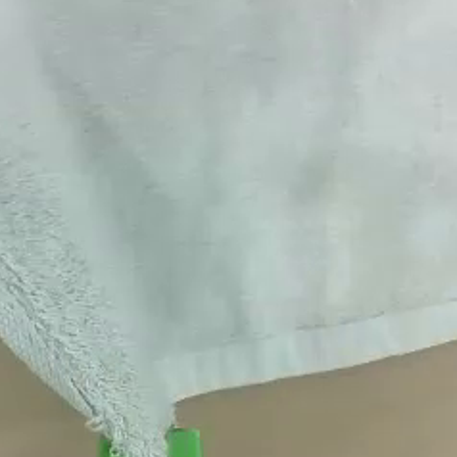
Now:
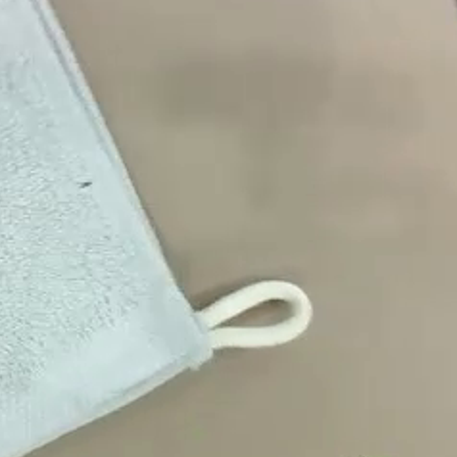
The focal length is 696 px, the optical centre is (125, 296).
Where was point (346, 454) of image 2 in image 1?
out of view
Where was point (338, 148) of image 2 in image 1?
out of view
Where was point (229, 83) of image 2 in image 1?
out of view
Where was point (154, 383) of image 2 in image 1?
out of view
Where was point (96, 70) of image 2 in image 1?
out of view
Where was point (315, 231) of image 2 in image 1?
out of view
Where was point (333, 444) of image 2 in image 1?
out of view
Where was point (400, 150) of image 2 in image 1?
out of view
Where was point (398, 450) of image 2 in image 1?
out of view
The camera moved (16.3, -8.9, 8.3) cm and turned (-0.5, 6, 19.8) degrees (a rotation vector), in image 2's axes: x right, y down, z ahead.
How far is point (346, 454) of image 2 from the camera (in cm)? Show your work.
In image 1: out of view, so can't triangulate
Depth ≈ 23.5 cm
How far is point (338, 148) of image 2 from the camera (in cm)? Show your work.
In image 1: out of view, so can't triangulate
Depth ≈ 20.8 cm
